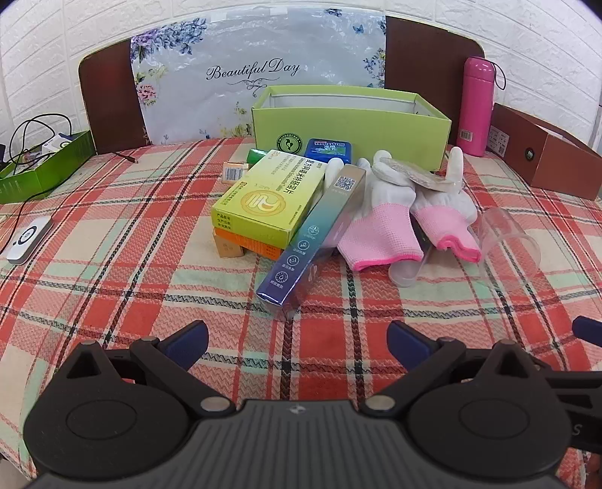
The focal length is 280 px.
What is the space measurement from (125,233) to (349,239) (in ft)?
0.858

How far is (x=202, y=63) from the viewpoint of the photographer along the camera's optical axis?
408mm

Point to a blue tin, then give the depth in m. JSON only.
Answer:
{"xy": [328, 151], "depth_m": 0.303}

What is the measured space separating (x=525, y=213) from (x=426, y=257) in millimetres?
233

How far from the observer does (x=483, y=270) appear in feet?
0.802

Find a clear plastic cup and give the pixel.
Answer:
(508,241)

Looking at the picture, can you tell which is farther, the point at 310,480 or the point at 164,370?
the point at 164,370

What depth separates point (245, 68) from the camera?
421mm

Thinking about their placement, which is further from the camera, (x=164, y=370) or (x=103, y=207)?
(x=103, y=207)

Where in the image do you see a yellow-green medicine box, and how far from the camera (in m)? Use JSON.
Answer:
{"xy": [269, 194], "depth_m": 0.228}

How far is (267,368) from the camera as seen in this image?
182mm

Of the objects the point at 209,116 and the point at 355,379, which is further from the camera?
the point at 209,116

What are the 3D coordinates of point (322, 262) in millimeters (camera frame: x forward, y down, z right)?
(227, 7, 21)

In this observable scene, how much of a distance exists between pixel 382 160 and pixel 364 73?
0.920 ft

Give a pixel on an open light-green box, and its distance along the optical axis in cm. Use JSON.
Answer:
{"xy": [350, 124], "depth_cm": 33.9}

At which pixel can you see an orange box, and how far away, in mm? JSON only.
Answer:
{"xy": [263, 248], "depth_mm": 225}

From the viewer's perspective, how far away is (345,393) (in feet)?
0.548

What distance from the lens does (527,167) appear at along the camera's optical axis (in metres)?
0.365

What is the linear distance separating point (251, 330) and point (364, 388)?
0.093 metres

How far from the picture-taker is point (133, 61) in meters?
0.383

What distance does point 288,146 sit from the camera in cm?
37.0

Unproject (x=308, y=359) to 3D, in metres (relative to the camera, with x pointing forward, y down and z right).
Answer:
(0.187, 0.074, 0.008)

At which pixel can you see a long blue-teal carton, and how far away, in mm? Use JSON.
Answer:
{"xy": [312, 235], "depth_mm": 209}
